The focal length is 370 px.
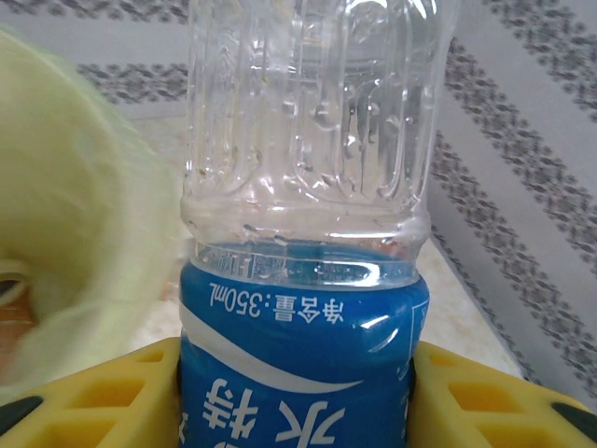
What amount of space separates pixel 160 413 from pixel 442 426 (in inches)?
2.18

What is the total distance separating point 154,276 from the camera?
171mm

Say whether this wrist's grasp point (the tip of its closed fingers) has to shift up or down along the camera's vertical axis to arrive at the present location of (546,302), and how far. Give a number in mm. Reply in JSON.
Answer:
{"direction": "down", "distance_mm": 103}

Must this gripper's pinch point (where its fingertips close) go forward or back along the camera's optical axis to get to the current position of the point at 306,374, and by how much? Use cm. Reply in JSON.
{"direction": "back", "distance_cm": 3.2}

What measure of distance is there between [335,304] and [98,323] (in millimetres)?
125

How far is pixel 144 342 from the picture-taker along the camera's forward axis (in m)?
0.43

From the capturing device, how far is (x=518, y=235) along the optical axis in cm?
67.1

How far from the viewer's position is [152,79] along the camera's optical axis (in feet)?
1.74

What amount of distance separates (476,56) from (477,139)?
0.15m

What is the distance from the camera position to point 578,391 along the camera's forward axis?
2.141 ft

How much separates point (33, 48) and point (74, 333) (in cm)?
16.6

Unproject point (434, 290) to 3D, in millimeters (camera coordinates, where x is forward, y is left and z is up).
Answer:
(664, -258, -115)

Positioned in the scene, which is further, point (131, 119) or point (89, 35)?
point (131, 119)

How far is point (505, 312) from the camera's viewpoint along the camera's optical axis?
0.72m

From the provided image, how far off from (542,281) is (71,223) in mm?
734

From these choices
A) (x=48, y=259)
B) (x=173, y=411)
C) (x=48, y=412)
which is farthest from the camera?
(x=48, y=259)

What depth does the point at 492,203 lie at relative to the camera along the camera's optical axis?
69.5cm

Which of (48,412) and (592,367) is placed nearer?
(48,412)

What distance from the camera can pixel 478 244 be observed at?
2.418 ft

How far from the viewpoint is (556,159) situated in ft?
1.95

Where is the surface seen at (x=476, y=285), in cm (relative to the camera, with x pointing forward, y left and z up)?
(76.0, -38.3, -12.1)

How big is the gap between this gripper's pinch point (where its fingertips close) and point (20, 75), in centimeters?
24.0

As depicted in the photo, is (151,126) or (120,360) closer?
(120,360)

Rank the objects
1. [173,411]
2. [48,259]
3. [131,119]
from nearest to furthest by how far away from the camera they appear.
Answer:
[173,411], [48,259], [131,119]

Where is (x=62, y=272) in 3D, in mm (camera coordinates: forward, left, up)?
(373, 236, -46)

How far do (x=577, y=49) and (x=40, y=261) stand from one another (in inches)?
30.10

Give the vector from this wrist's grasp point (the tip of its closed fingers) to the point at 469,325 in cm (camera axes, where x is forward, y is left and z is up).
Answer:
(56.5, -32.0, -14.3)
